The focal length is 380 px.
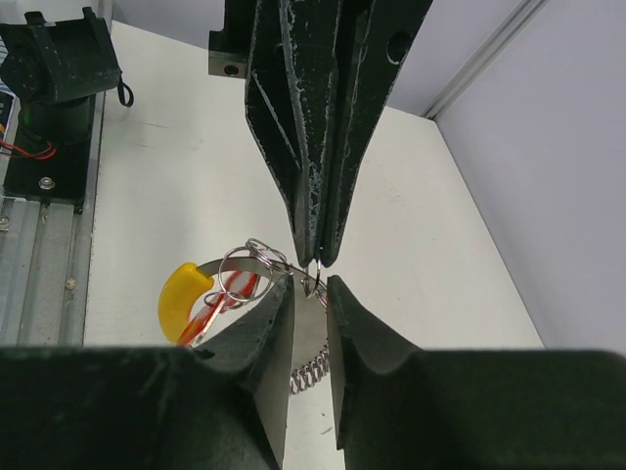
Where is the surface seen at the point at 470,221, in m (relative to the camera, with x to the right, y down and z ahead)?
(0.315, -0.032, 0.764)

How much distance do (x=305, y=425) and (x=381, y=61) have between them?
378 mm

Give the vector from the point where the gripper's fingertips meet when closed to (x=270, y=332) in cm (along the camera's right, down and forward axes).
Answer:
(-0.9, 0.5, -6.0)

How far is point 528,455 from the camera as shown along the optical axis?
0.095 feet

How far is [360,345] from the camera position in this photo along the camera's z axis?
3.19 inches

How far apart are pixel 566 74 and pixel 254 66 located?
766mm

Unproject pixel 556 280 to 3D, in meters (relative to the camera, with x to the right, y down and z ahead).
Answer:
(0.437, 0.077, 0.682)

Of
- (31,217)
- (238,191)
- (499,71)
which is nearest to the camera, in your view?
(31,217)

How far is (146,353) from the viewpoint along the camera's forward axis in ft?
0.112

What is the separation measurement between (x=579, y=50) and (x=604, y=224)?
31.8 centimetres

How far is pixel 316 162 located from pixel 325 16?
0.044 meters

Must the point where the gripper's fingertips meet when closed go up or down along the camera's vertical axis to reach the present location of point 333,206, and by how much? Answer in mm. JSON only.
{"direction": "up", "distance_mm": 29}

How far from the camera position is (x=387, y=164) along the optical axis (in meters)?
0.726

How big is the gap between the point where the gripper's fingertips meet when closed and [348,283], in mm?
384

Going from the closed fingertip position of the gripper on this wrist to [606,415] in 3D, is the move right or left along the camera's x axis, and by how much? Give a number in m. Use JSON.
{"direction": "right", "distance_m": 0.025}

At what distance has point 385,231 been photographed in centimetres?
62.2

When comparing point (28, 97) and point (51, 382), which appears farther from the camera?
point (28, 97)

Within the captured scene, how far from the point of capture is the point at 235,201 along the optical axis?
509 millimetres

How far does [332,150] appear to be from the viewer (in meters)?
0.132

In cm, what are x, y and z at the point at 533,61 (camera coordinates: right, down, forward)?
(43.4, -34.9, 74.6)

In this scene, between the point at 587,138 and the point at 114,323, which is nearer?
the point at 114,323

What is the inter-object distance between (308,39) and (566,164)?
731mm

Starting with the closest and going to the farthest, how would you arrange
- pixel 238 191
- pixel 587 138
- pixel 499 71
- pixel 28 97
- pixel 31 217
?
pixel 28 97, pixel 31 217, pixel 238 191, pixel 587 138, pixel 499 71

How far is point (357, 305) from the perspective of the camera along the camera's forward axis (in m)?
0.108

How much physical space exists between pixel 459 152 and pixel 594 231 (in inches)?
13.47

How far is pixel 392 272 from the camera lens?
580mm

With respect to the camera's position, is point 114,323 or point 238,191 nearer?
point 114,323
